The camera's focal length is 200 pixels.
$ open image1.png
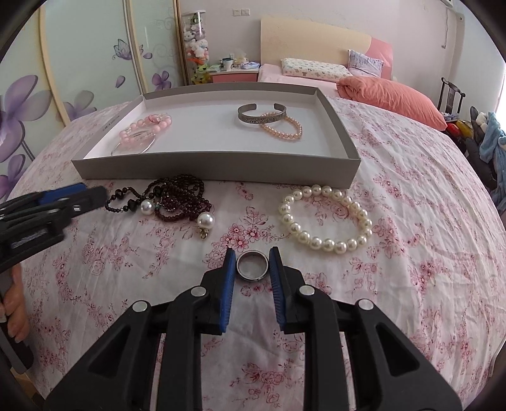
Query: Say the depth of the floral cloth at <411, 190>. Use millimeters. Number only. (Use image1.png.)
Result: 165
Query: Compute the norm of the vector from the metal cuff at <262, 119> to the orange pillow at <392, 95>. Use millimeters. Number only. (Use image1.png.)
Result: 1061
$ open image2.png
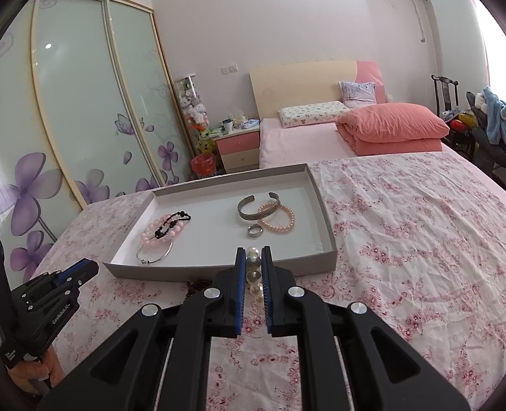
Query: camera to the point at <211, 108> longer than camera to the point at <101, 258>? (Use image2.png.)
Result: yes
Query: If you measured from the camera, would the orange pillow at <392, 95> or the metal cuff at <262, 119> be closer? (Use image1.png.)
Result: metal cuff
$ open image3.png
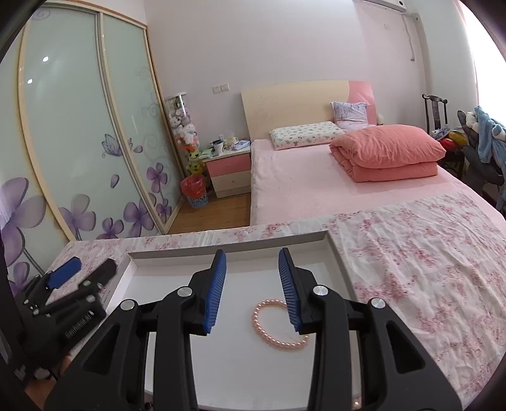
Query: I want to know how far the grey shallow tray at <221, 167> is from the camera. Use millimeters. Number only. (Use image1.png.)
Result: 158
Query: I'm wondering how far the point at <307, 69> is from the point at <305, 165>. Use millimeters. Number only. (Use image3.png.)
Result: 1252
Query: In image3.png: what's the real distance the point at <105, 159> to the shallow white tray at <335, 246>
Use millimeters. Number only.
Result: 1429
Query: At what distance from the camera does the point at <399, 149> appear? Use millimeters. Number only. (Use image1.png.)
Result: 215
